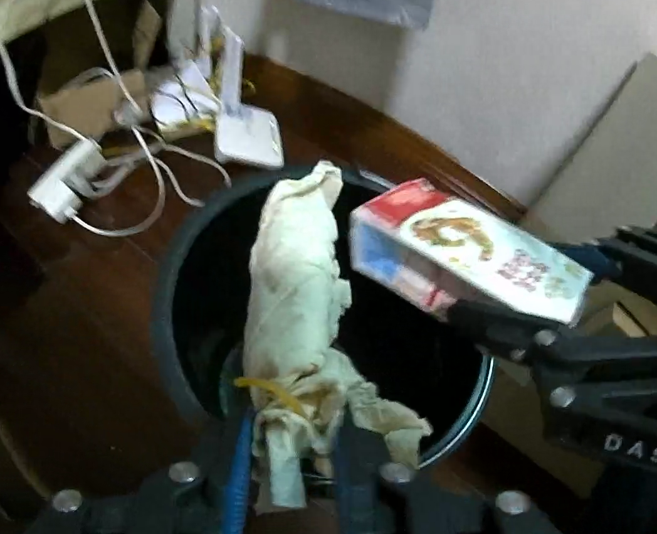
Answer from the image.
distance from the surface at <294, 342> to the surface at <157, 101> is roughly 69.0 cm
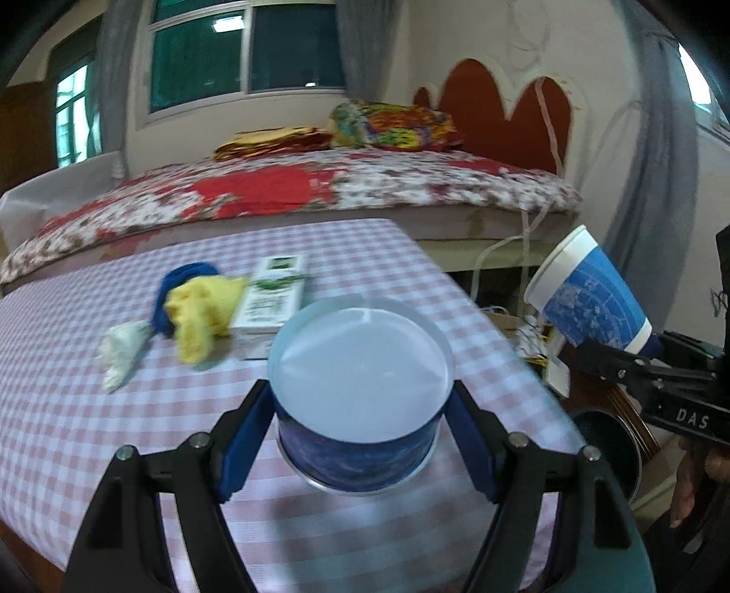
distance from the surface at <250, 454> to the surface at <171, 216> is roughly 53.8 cm
